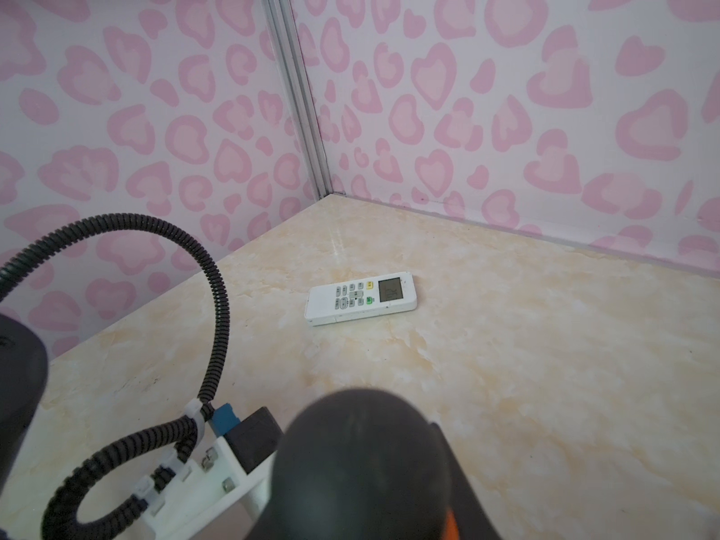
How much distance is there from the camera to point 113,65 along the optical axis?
17.07 inches

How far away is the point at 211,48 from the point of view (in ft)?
1.663

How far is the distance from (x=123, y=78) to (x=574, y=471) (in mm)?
663

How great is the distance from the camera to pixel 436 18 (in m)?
0.397

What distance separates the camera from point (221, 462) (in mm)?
161

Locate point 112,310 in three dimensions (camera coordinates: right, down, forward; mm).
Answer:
(-403, 62, 507)

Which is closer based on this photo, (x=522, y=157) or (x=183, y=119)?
(x=522, y=157)

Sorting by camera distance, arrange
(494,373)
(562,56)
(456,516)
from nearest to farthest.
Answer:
(456,516), (494,373), (562,56)

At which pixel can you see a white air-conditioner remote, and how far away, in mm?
(363, 298), 353 mm

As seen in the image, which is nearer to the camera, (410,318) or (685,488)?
(685,488)

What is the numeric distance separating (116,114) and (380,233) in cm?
41.7

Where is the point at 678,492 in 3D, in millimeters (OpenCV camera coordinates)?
(198, 129, 179)

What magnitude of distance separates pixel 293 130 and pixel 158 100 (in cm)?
24.2

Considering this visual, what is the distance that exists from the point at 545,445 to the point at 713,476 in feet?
0.306

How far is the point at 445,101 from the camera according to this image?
0.440 meters

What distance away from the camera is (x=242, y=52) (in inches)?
21.25

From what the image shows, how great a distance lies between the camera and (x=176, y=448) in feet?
0.558

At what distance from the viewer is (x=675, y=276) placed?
0.307 metres
